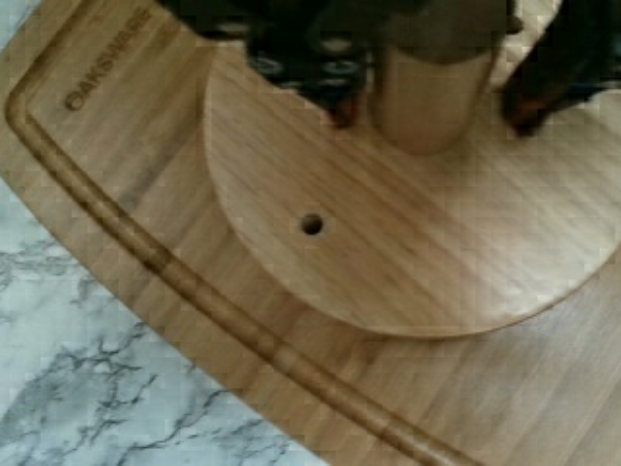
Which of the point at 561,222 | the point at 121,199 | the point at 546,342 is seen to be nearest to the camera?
the point at 561,222

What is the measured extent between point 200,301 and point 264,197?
0.178ft

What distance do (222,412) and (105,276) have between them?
0.065 m

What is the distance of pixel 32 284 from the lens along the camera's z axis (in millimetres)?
241

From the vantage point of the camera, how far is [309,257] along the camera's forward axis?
17.6cm

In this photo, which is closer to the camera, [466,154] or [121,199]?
[466,154]

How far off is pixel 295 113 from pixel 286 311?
70 millimetres

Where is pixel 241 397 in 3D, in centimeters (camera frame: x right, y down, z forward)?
(-2.4, 5.6, 20.6)

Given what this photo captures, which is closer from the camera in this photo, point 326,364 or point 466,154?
point 466,154

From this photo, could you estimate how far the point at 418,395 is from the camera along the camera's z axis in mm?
199

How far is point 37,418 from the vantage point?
23.2 cm

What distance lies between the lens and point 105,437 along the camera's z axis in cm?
22.7

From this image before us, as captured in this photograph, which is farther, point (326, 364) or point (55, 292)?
point (55, 292)

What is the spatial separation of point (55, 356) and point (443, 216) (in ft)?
0.525

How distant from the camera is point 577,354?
0.641ft

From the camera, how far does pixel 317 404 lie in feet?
0.666

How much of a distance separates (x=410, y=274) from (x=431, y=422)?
58 mm

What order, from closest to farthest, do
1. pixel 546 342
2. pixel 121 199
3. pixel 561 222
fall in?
pixel 561 222 → pixel 546 342 → pixel 121 199

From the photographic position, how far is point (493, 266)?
168mm

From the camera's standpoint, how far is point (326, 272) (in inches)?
6.88

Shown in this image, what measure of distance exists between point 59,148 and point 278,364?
11.7cm

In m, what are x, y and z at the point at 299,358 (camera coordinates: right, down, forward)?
(-0.004, 0.043, 0.206)

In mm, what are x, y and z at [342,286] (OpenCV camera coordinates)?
(9, 16, 174)
